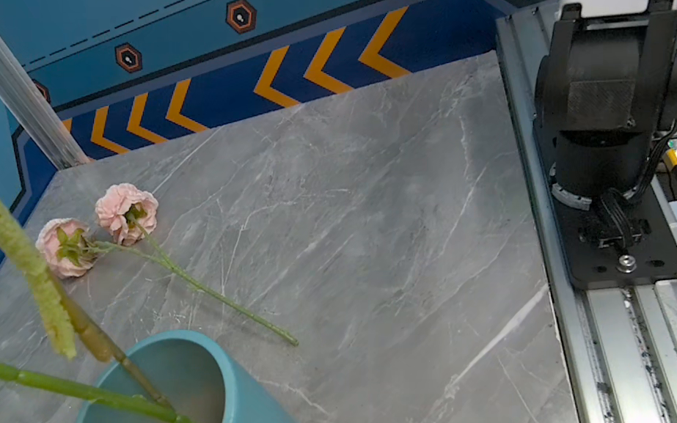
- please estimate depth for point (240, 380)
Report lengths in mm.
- 175mm
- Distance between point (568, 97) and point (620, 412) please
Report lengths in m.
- 0.197m
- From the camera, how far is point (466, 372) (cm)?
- 38.3cm
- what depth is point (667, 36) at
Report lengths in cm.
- 34.7cm
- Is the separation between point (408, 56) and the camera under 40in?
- Yes
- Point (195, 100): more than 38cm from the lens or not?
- Yes
